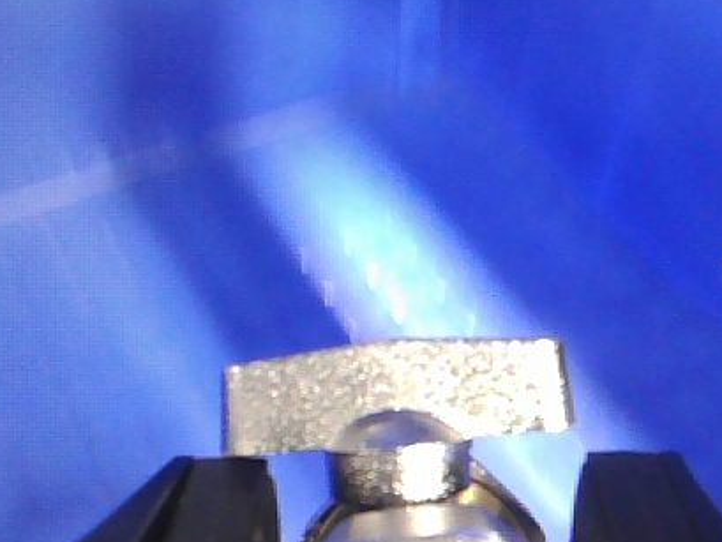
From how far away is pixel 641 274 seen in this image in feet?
1.137

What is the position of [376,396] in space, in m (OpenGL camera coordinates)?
(0.002, -0.015, -0.106)

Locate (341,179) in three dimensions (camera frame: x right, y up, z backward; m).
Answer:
(-0.009, 0.041, -0.384)

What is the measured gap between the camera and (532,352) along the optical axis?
10.9 cm

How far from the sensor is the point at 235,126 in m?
0.386

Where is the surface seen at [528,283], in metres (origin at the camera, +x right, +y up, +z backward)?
(0.068, -0.005, -0.353)

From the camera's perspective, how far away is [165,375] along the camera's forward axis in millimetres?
325

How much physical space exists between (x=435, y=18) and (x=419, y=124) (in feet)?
0.168

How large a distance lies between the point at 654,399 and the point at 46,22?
26.0 cm

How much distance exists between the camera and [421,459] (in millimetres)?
102

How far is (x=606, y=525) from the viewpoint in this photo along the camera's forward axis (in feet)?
0.293

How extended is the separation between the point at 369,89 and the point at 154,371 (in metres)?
0.170

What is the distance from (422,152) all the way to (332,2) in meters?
0.078

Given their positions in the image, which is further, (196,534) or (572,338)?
(572,338)

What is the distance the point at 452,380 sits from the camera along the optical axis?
10.7 centimetres

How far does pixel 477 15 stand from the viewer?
40.5 cm

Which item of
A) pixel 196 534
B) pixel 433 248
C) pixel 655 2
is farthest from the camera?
pixel 433 248

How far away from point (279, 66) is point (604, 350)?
0.657 feet

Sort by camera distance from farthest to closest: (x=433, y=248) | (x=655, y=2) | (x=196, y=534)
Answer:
1. (x=433, y=248)
2. (x=655, y=2)
3. (x=196, y=534)

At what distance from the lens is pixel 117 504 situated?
29.1cm

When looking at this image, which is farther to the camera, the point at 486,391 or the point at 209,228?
the point at 209,228

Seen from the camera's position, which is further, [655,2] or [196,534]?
[655,2]

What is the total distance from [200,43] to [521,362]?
10.91 inches
